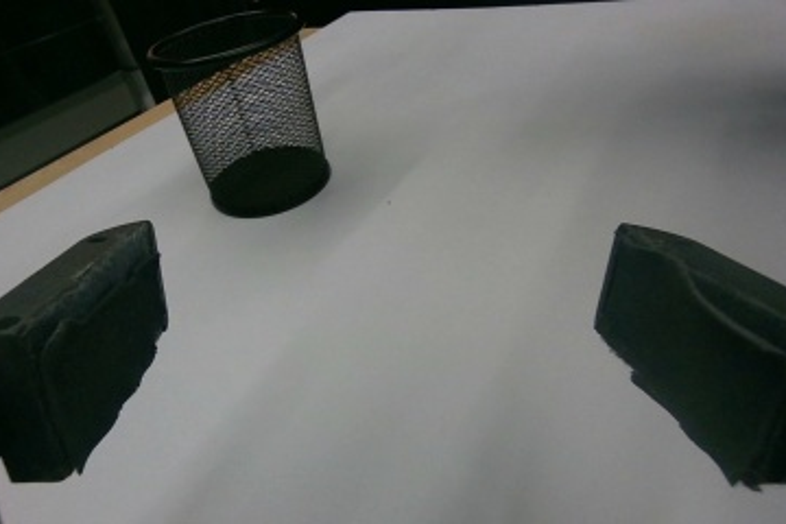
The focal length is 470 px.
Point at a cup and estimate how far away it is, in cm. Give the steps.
Position in the image: (247, 114)
Edges: (185, 128), (313, 102)
Size in pixels = √((313 - 185)² + (128 - 102)²) = 131 px
Physical size ≈ 7.6 cm
Distance from the camera = focal length × physical size / size in pixels = 470 × 7.6 / 131 = 27.3 cm
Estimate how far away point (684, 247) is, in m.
0.07
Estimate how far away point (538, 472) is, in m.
0.15
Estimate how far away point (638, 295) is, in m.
0.08
